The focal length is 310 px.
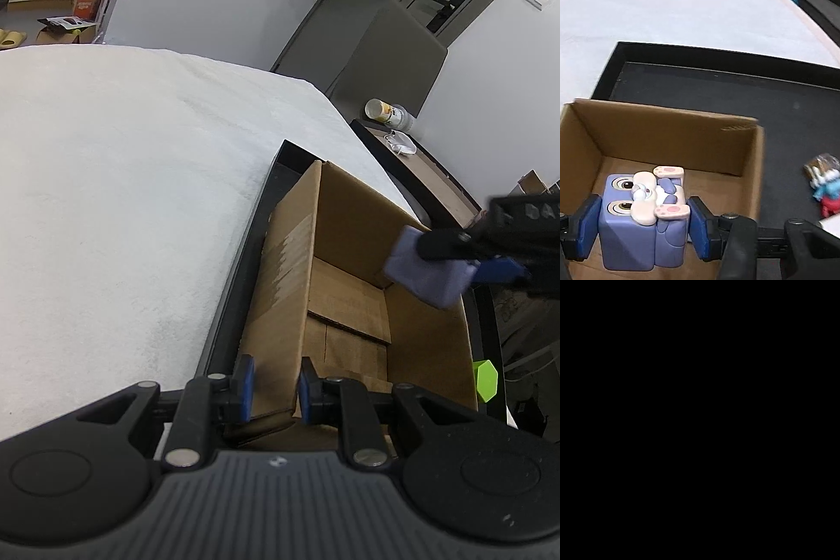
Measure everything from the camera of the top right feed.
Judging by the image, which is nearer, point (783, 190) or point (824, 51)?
point (783, 190)

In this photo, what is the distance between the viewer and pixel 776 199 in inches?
11.71

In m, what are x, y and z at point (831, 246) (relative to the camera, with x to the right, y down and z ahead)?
(0.040, 0.031, 0.081)

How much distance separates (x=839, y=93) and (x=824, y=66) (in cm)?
4.4

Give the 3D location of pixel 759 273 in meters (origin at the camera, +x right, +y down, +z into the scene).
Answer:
(0.057, 0.118, 0.254)

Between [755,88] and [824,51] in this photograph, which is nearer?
[755,88]

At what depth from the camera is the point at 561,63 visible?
1.292 ft

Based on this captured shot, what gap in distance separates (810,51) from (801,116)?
11.2cm

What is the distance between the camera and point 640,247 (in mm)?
123

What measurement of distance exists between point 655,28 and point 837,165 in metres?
0.305

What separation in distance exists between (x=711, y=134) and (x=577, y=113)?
11.1 centimetres

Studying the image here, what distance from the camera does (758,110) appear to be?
1.126 feet

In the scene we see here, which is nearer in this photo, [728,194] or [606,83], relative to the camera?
[728,194]

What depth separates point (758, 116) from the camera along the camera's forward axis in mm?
340

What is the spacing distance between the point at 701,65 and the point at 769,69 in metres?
0.083

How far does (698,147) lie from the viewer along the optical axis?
0.262 m

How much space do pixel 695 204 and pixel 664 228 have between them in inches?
0.62

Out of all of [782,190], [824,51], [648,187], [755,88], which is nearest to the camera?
[648,187]

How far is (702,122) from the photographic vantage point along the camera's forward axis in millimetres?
232

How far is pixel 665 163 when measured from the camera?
0.292 m

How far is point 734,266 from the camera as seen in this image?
6.9cm

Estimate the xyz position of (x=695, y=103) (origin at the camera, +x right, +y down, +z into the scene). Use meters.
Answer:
(-0.005, -0.042, 0.351)

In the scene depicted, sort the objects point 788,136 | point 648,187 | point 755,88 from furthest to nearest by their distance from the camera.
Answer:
point 755,88
point 788,136
point 648,187
